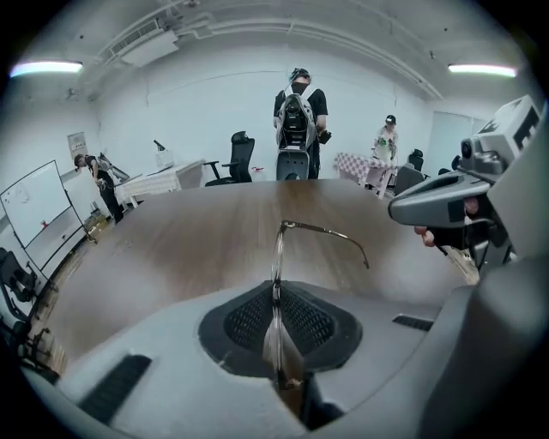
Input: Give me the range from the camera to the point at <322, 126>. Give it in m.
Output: 0.921
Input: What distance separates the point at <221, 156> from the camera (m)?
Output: 2.079
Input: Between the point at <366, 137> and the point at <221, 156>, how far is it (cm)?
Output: 285.1
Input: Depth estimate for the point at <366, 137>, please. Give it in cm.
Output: 205.6
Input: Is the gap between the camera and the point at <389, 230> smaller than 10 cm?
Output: no
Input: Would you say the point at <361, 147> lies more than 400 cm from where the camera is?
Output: no
